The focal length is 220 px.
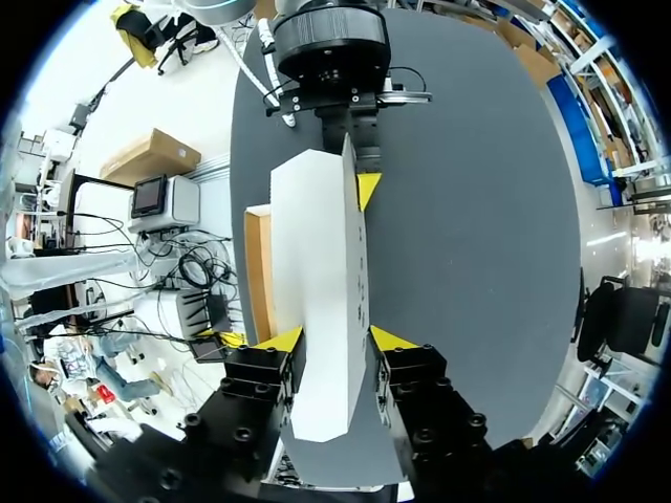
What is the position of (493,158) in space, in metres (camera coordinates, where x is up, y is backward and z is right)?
(0.155, -0.277, 0.258)

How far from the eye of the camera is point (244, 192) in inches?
11.88

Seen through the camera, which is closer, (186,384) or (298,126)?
(298,126)

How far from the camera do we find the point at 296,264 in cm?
13.3

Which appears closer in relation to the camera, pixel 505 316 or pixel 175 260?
pixel 505 316

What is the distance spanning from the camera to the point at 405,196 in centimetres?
28.9

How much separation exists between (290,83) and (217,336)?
3.943ft

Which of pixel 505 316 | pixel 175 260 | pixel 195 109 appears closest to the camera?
pixel 505 316

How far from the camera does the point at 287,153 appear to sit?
297mm

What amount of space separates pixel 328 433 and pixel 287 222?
0.537ft

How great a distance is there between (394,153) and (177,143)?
118.3 centimetres

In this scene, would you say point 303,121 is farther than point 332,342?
Yes

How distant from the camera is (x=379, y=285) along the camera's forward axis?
29.4 centimetres

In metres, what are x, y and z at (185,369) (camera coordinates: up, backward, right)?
(-0.843, -1.137, -1.099)

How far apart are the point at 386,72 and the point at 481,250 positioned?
0.910 ft

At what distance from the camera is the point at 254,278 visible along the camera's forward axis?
10.93 inches

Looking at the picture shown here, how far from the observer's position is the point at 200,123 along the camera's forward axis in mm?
1076

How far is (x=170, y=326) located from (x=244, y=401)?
1.105 metres

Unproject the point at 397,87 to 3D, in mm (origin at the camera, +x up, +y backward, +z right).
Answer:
(139, -144, 51)

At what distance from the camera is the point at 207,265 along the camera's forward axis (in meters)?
0.966

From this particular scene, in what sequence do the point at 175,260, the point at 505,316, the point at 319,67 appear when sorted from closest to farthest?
1. the point at 319,67
2. the point at 505,316
3. the point at 175,260

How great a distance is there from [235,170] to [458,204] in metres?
0.342

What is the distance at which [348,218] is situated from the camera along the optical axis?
14.0cm
